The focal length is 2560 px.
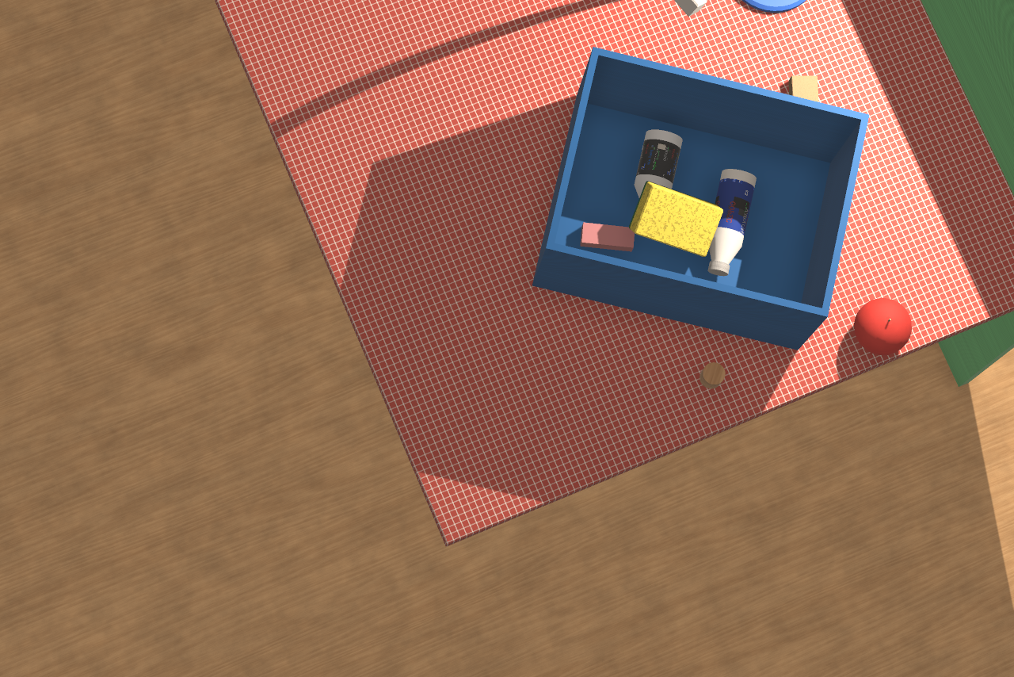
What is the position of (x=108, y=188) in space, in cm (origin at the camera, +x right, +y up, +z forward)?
(-70.2, 26.4, 450.5)

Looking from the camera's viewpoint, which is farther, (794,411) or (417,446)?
(794,411)

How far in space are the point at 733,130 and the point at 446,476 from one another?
66.2 cm

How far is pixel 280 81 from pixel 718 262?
2.287 ft

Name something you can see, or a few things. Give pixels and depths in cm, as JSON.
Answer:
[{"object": "cylinder", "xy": [712, 375], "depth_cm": 368.9}, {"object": "sponge", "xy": [676, 219], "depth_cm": 368.8}]

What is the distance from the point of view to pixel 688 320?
12.199ft

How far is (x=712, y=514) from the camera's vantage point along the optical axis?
175.73 inches

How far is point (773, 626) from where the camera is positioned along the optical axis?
4430 millimetres

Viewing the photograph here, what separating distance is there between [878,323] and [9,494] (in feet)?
5.180

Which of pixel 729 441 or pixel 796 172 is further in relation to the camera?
pixel 729 441

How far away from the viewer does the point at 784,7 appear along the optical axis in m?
3.835

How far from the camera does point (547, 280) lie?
12.071ft

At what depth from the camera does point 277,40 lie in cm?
377.9

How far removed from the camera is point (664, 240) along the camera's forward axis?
3.693 meters

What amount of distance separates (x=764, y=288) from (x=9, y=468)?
4.648 ft

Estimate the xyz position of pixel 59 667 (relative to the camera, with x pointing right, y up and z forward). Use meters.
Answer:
(-0.755, -0.555, 4.321)

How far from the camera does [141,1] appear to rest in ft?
15.038
